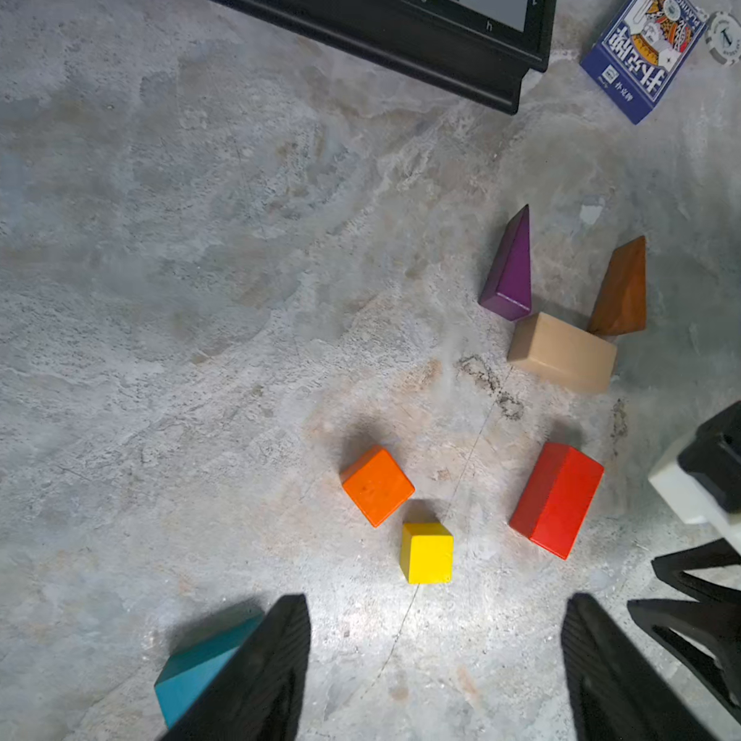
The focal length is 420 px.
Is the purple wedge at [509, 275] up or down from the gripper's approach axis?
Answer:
up
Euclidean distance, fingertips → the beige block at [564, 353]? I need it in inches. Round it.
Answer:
7
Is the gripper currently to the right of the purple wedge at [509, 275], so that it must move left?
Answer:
Nope
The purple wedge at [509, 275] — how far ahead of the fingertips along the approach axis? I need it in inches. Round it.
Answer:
7
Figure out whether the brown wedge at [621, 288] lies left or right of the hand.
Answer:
right
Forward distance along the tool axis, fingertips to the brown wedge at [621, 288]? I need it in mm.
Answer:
209
